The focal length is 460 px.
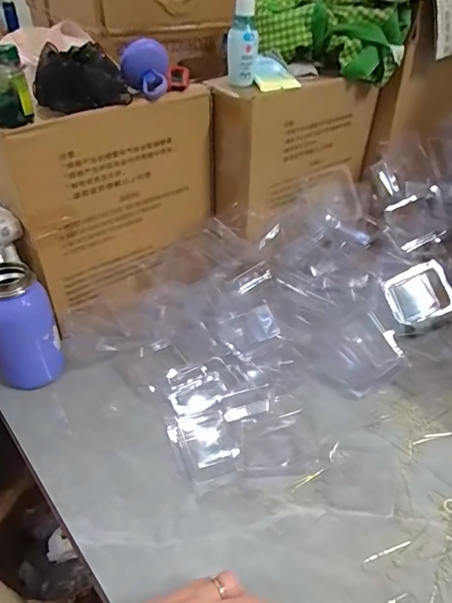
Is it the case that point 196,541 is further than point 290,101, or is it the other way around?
point 290,101

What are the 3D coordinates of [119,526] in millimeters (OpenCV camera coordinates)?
(-100, 212, 402)

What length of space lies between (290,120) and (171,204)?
0.199 m

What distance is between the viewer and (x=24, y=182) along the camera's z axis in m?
0.539

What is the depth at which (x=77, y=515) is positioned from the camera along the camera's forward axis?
41.2cm

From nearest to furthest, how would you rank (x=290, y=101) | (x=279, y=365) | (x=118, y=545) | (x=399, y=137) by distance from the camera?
1. (x=118, y=545)
2. (x=279, y=365)
3. (x=290, y=101)
4. (x=399, y=137)

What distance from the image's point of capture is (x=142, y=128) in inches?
23.40

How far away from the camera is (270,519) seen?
1.364ft

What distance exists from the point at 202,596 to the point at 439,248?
1.972 feet

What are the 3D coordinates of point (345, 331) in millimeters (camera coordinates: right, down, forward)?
(157, 43, 608)

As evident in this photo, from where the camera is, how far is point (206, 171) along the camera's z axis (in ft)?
2.275

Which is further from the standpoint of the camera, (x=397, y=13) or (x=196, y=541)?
(x=397, y=13)

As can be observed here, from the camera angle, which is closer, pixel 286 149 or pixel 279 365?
pixel 279 365

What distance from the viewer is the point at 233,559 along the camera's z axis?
38.2cm

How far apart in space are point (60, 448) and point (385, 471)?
35.2 centimetres

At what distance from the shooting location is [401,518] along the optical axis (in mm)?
421

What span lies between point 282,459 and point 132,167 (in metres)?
0.407

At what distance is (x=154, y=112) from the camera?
59.9cm

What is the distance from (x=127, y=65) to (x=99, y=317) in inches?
12.45

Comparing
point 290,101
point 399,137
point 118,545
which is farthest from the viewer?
point 399,137

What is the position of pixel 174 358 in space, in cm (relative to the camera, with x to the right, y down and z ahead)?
(-6.7, 7.6, 58.3)

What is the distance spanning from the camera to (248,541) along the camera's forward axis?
0.397 metres

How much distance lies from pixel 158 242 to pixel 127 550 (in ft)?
1.417
